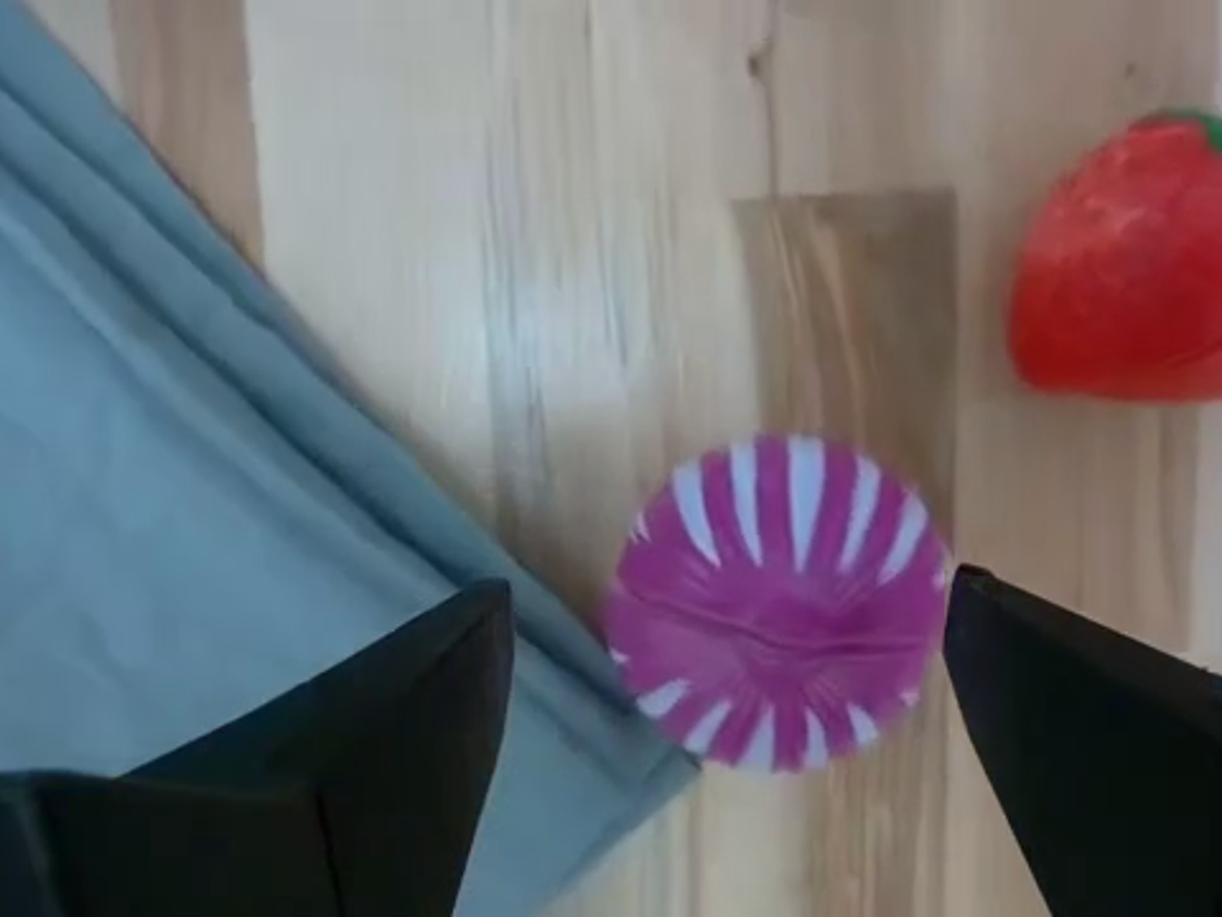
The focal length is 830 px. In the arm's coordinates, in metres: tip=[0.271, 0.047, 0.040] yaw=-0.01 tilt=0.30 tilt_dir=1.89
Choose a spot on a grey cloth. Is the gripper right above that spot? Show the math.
Grey cloth: pixel (138, 526)
Spot straight below the gripper: (724, 592)
Offset right in the picture ~ -0.108 m
Offset up in the picture ~ 0.007 m
Picture right, in the arm's axes = (cos(yaw), sin(yaw)) = (cos(-0.01), sin(-0.01)) = (1.000, -0.010)
Picture up, in the arm's axes = (-sin(yaw), cos(yaw)) = (0.010, 1.000)
Move = offset right * picture right + offset up * picture up = -0.108 * (1.000, -0.010) + 0.007 * (0.010, 1.000) = (-0.108, 0.008) m
Goal = tip + move = (0.271, 0.047) + (-0.108, 0.008) = (0.163, 0.055) m
Distance to move = sqrt((-0.108)**2 + 0.008**2) = 0.108 m
Lined up (within 0.02 m)? 0.108 >= 0.02, so no
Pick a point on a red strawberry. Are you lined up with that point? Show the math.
Red strawberry: pixel (1207, 250)
Spot straight below the gripper: (724, 592)
Offset right in the picture ~ 0.065 m
Offset up in the picture ~ 0.049 m
Picture right, in the arm's axes = (cos(yaw), sin(yaw)) = (cos(-0.01), sin(-0.01)) = (1.000, -0.010)
Picture up, in the arm's axes = (-sin(yaw), cos(yaw)) = (0.010, 1.000)
Move = offset right * picture right + offset up * picture up = 0.065 * (1.000, -0.010) + 0.049 * (0.010, 1.000) = (0.065, 0.048) m
Goal = tip + move = (0.271, 0.047) + (0.065, 0.048) = (0.336, 0.095) m
Distance to move = sqrt(0.065**2 + 0.048**2) = 0.081 m
Lined up (within 0.02 m)? 0.081 >= 0.02, so no
